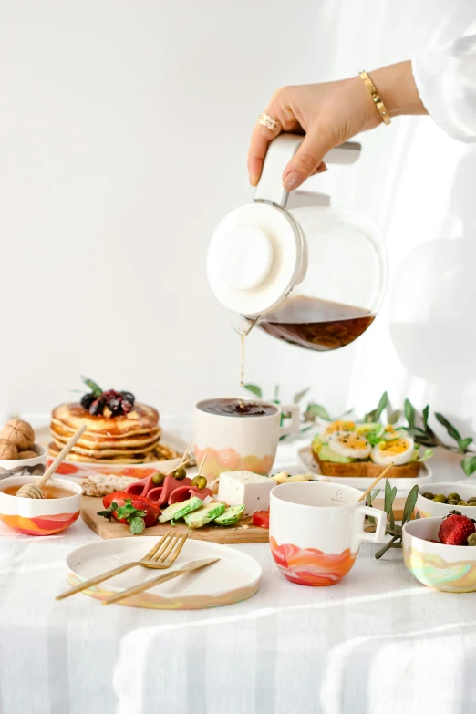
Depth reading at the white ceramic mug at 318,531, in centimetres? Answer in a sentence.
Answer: The camera depth at the white ceramic mug at 318,531 is 110.2 cm.
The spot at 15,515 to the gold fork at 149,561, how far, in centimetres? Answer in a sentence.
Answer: The distance of the spot at 15,515 from the gold fork at 149,561 is about 17.7 cm.
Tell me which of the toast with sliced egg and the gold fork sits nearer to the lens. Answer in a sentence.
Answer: Comparing the toast with sliced egg with the gold fork, the nearer to the camera is the gold fork.
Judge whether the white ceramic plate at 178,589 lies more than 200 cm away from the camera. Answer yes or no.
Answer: no
